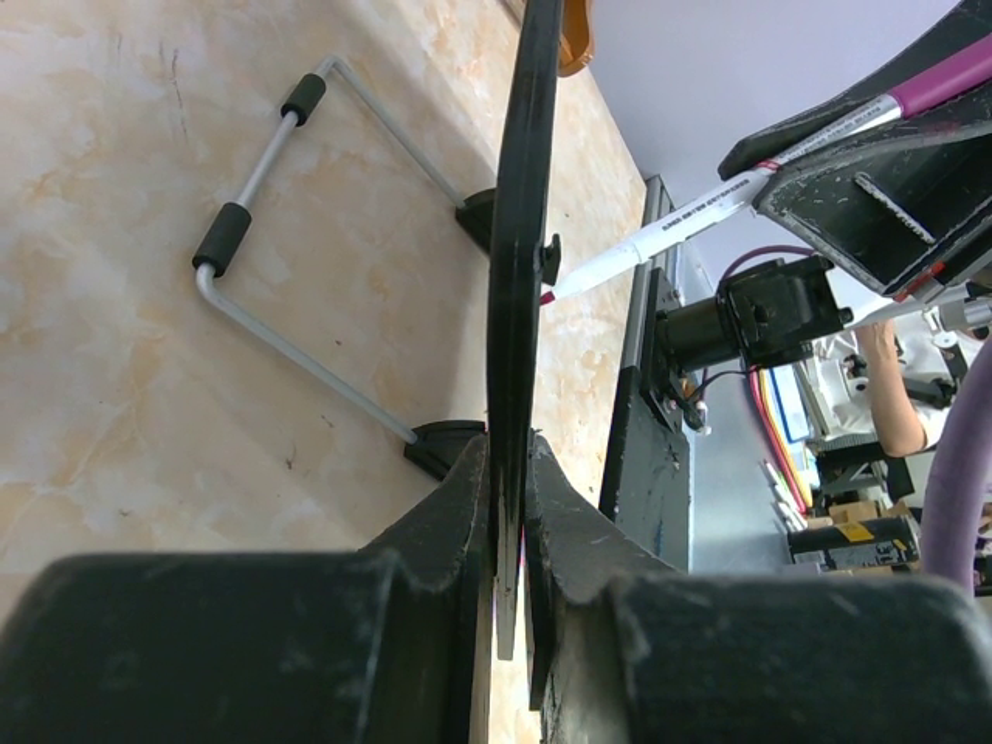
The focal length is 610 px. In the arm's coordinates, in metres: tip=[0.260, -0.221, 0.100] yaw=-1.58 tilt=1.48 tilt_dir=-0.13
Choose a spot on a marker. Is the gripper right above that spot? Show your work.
Marker: pixel (966, 68)
Where the gripper would land: (286, 518)
Error right in the image: about 0.068 m
Error up in the image: about 0.122 m
Image right, in the arm's axes = (cos(yaw), sin(yaw)) = (cos(-1.58), sin(-1.58)) = (-0.009, -1.000)
Image up, in the arm's axes = (-sin(yaw), cos(yaw)) = (1.000, -0.009)
Move = error right * image right + error up * image up = 0.068 * (-0.009, -1.000) + 0.122 * (1.000, -0.009) = (0.121, -0.069) m
Goal = tip + move = (0.260, -0.221) + (0.121, -0.069) = (0.381, -0.290) m
Length of the move = sqrt(0.121^2 + (-0.069)^2) = 0.139 m
Lined up (within 0.02 m)? 0.139 >= 0.02, so no
